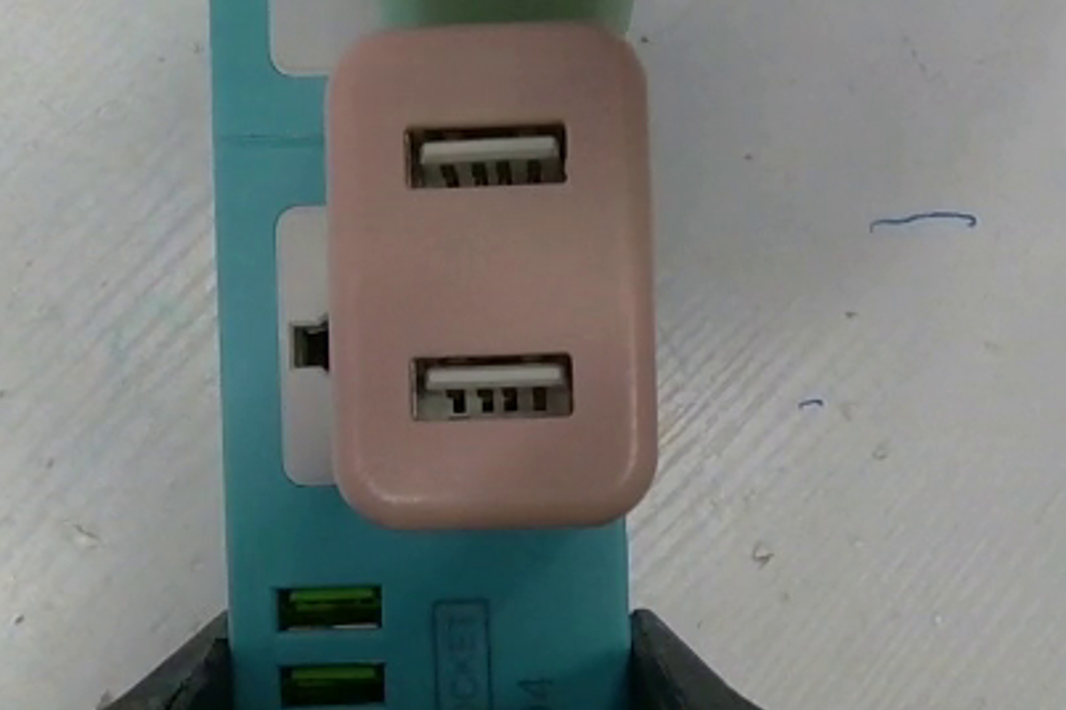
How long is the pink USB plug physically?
approximately 38 mm

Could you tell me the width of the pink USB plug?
approximately 25 mm

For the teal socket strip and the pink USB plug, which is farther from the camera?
the teal socket strip

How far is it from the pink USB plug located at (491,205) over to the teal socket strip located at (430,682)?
approximately 65 mm

